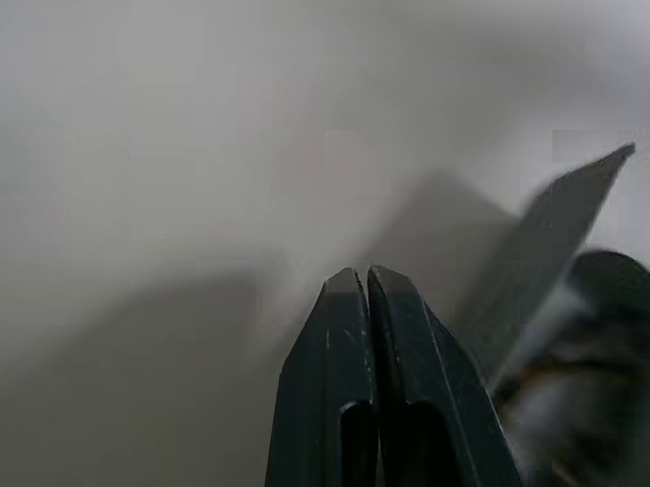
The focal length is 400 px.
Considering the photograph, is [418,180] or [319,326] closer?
[319,326]

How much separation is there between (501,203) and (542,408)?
76 millimetres

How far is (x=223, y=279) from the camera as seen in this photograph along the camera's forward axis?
11.3 cm

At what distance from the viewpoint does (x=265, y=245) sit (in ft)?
0.398

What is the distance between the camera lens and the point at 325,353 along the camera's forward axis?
66 millimetres

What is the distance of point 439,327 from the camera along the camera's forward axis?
0.070 metres

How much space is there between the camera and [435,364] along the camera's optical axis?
2.46 inches

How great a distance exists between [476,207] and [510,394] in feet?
0.226

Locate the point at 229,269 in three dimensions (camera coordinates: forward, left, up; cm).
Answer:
(11.5, 2.8, -0.7)

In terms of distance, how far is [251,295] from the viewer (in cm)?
11.4

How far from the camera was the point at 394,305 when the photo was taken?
73mm

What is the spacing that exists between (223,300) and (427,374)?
6.7cm

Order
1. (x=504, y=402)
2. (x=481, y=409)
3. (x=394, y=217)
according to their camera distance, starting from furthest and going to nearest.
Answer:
1. (x=394, y=217)
2. (x=504, y=402)
3. (x=481, y=409)

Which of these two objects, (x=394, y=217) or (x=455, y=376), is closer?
(x=455, y=376)

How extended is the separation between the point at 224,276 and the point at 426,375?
0.229 ft

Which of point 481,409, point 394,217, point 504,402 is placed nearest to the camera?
point 481,409

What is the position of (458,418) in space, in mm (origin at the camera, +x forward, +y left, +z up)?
(57, -19, -25)

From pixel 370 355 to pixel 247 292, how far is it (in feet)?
0.189

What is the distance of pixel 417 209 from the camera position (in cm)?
14.4

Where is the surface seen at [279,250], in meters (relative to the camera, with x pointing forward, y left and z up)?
(0.122, 0.014, -0.002)

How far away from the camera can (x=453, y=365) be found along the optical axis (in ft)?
0.211

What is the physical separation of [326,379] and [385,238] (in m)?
0.081
